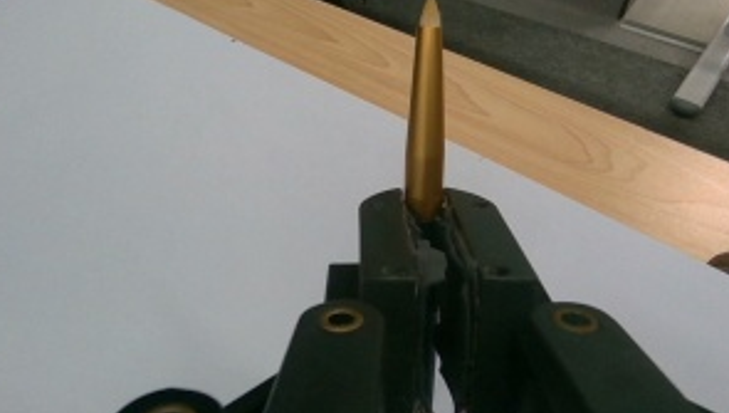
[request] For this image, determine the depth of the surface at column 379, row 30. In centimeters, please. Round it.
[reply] About 42 cm.
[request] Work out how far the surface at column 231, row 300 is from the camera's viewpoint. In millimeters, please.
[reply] About 247 mm.
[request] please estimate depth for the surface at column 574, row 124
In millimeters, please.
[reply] About 344 mm.
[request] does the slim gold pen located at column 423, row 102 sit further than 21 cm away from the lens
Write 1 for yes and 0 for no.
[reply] 0
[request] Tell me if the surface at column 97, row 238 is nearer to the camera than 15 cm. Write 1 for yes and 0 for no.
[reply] 0
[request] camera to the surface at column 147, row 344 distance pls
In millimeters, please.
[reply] About 235 mm.
